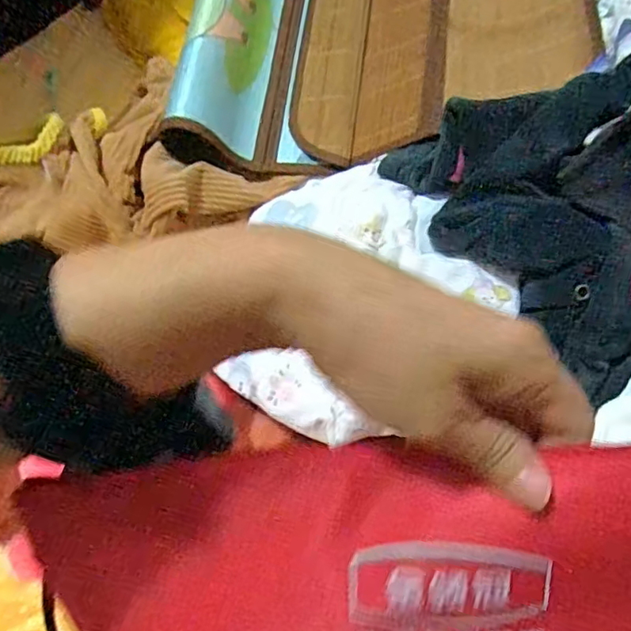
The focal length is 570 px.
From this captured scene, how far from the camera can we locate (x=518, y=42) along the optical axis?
1.938ft

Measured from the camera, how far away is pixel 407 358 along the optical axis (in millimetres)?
178

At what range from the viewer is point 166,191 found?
557mm

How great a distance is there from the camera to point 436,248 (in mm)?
494

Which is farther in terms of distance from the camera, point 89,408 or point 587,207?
point 587,207

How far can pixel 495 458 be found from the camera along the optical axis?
19.0 centimetres

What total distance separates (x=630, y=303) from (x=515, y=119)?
0.581ft

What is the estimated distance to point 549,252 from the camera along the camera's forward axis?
0.462 metres

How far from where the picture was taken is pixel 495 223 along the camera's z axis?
480 mm

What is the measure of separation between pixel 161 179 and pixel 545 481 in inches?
18.49

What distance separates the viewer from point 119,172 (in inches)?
22.26

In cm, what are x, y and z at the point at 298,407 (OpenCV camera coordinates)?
(-1.3, 7.4, 44.7)

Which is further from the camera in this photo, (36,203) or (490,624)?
(36,203)

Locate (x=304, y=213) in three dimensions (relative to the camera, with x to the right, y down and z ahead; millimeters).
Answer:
(-9, -94, 554)

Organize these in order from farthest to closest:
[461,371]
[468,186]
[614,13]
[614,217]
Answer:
1. [614,13]
2. [468,186]
3. [614,217]
4. [461,371]

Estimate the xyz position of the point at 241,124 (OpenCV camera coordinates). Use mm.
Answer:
(-71, -185, 593)

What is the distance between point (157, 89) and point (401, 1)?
0.282 meters

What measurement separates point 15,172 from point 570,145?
0.521 meters

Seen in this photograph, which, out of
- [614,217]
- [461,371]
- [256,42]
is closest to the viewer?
[461,371]

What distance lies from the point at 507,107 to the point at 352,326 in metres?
0.378

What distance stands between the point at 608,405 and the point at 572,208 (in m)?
0.160

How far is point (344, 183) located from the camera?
55.2 centimetres

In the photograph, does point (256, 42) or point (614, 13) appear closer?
point (614, 13)
